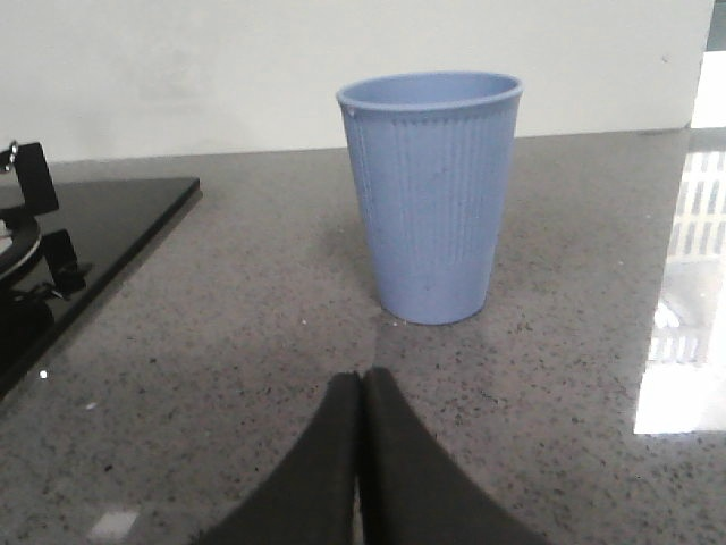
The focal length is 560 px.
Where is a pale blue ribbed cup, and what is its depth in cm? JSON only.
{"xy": [431, 200], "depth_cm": 23.5}
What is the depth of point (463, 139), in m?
0.222
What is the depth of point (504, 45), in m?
0.520
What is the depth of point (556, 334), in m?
0.261
